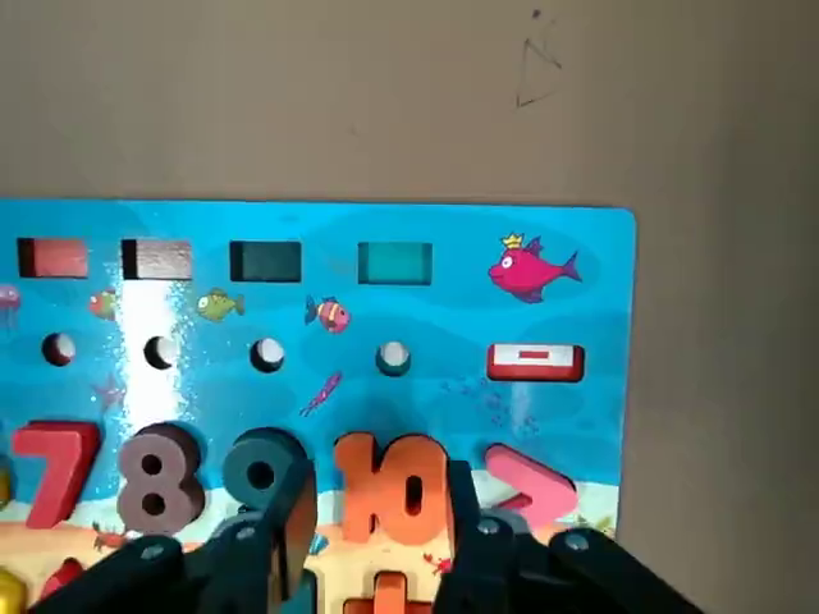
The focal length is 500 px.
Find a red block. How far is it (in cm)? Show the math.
Pixel: (67, 444)
Opposite edges: (56, 421), (56, 523)
Size in the image = 523 - 421 = 102 px
True size ~ 3.8 cm
Distance from the camera = focal length * true size / size in the image = 500 * 3.8 / 102 = 18.6 cm
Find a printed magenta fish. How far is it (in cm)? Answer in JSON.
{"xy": [521, 274], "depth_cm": 16.9}
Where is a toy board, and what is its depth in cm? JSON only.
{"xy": [237, 339], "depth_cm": 17.6}
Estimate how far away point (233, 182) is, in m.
0.174
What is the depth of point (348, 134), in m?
0.171
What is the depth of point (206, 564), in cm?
9.8
